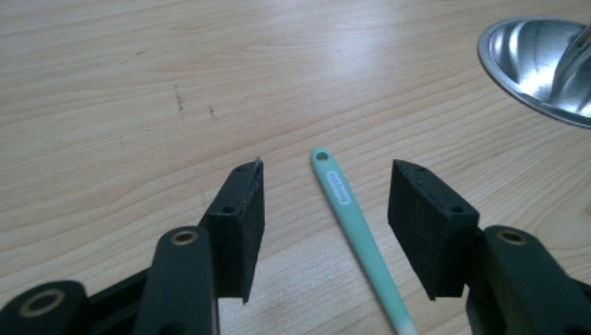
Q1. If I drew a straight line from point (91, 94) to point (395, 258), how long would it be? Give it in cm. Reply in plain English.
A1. Measured in 3D, the distance from point (91, 94) to point (395, 258) is 24.1 centimetres.

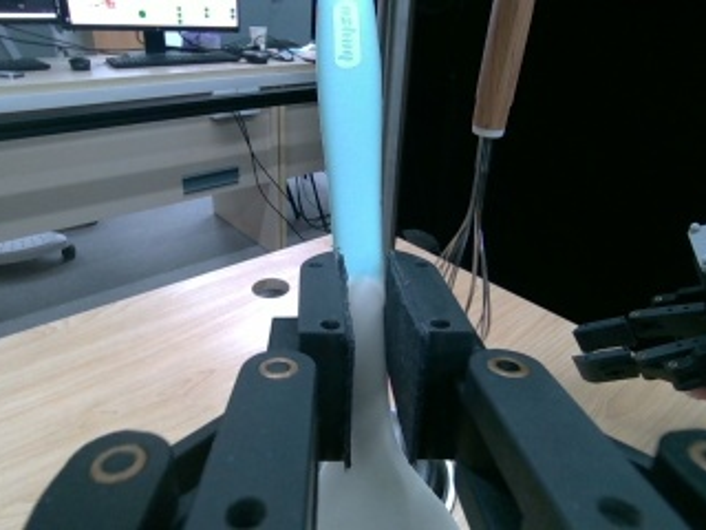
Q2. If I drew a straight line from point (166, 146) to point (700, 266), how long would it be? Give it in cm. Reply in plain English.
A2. Measured in 3D, the distance from point (166, 146) to point (700, 266) is 141.3 centimetres.

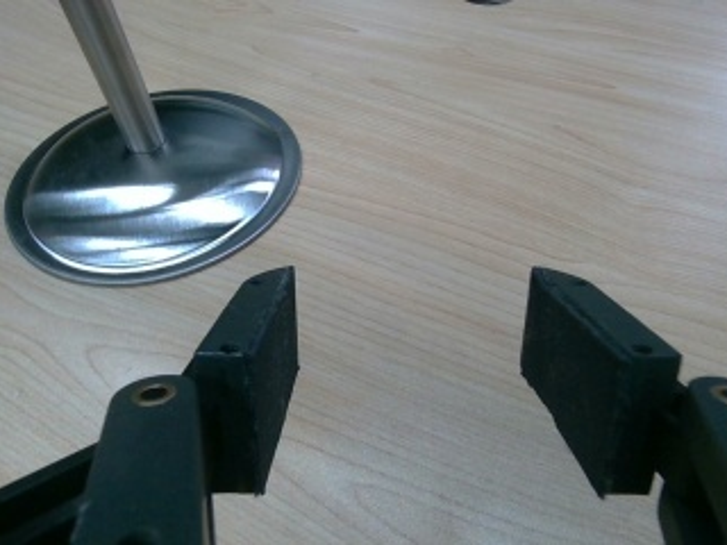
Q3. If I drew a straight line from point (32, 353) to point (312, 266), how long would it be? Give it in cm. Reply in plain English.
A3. Measured in 3D, the distance from point (32, 353) to point (312, 266) is 11.6 centimetres.

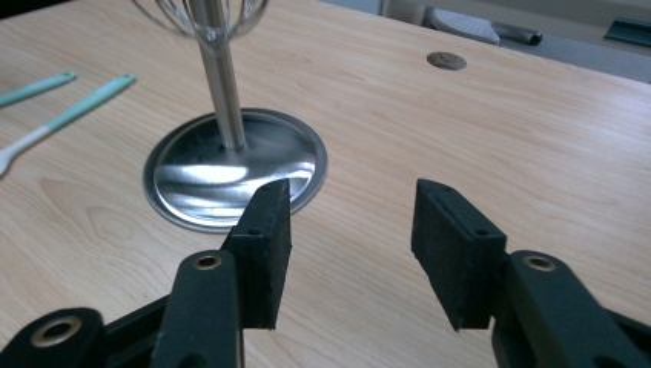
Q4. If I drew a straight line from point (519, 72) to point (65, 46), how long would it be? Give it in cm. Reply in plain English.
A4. Measured in 3D, the distance from point (519, 72) to point (65, 46) is 55.7 centimetres.

